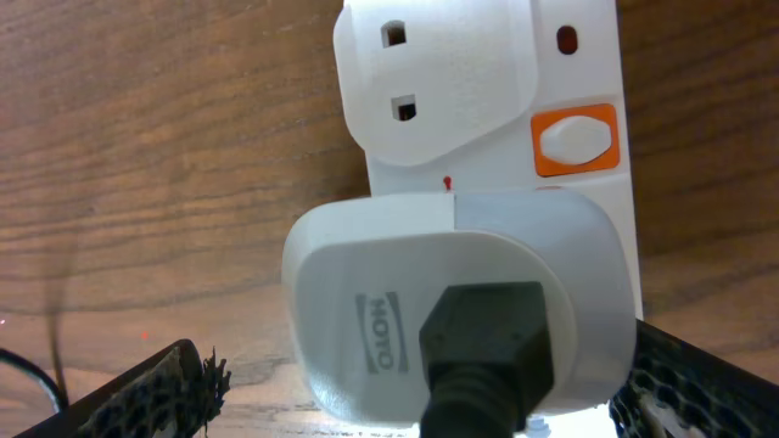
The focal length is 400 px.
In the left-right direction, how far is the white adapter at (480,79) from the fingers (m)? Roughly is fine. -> 0.02 right
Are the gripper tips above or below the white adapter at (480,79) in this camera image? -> below
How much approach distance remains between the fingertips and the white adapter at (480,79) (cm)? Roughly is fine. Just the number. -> 3
